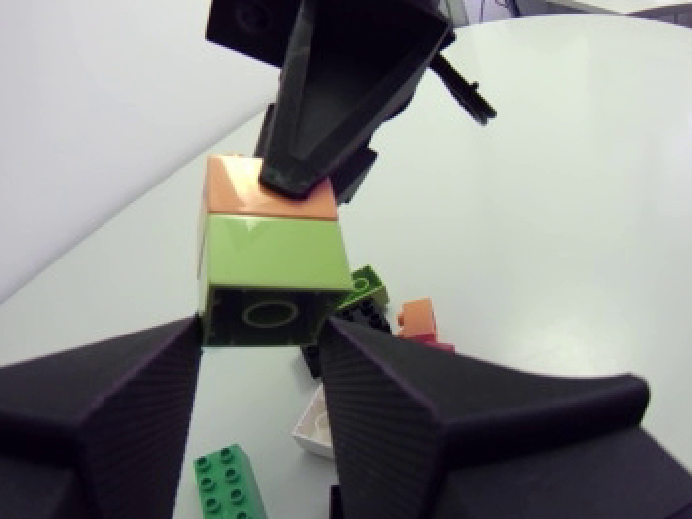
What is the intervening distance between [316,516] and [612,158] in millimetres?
406

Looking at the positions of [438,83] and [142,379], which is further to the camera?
[438,83]

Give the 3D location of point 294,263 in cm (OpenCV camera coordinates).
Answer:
(-1.1, 0.1, 9.7)

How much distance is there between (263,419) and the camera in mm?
292

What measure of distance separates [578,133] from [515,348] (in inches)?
11.69

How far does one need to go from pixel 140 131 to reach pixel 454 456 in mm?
756

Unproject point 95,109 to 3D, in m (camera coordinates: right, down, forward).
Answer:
(-0.390, -0.233, 0.597)

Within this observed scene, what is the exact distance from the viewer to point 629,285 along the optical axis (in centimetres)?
28.1

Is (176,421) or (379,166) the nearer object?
(176,421)

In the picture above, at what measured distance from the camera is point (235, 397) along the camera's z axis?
0.31 metres

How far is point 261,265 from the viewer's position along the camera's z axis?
0.308 ft

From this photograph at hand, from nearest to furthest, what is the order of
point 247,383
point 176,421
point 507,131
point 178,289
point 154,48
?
point 176,421
point 247,383
point 178,289
point 507,131
point 154,48

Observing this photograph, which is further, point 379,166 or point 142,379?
point 379,166

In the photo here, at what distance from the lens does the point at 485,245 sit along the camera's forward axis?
1.191ft

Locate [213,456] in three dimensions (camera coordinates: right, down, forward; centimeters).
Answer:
(-7.6, 12.5, 25.3)

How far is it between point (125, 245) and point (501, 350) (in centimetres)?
49.3

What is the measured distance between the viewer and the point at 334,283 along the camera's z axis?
98mm

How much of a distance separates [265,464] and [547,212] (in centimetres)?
30.1

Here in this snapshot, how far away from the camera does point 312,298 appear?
99mm

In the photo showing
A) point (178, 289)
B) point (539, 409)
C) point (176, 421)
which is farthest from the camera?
point (178, 289)

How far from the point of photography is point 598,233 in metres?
0.33

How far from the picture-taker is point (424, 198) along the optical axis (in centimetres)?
44.1

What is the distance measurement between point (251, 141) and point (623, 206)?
1.888 ft
